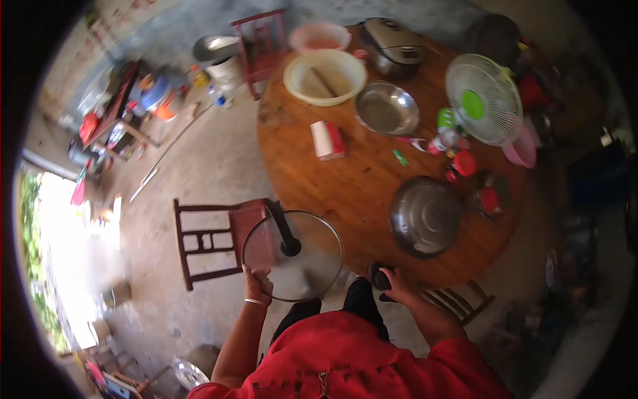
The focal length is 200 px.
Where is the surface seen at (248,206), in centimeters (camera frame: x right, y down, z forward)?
(-45.0, 1.2, 105.7)

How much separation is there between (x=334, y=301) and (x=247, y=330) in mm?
972

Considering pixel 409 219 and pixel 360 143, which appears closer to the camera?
pixel 409 219

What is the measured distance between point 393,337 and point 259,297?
3.777 feet

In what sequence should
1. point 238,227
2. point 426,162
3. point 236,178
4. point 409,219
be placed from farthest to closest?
point 236,178
point 238,227
point 426,162
point 409,219

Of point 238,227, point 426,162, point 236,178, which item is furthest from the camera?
point 236,178

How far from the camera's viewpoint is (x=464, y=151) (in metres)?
0.644

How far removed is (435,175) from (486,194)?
0.234 metres

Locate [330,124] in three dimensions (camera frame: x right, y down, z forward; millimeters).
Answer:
(1, -298, 716)

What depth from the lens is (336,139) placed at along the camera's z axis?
706 millimetres

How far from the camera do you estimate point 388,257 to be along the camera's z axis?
2.298ft

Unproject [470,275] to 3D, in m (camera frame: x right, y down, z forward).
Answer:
(0.669, 0.339, 0.765)

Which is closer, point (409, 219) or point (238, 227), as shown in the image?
point (409, 219)

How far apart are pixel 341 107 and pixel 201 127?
1369 mm

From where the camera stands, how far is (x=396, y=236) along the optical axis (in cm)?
70.1

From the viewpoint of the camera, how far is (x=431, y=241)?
68.4cm

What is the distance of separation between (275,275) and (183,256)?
0.653 metres

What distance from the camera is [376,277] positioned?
65.0cm

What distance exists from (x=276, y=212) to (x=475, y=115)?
72.3 centimetres

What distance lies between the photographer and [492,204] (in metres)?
0.643

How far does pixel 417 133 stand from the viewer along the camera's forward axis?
0.777m

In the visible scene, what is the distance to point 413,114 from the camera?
73.4cm

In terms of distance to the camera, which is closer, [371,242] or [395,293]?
[395,293]
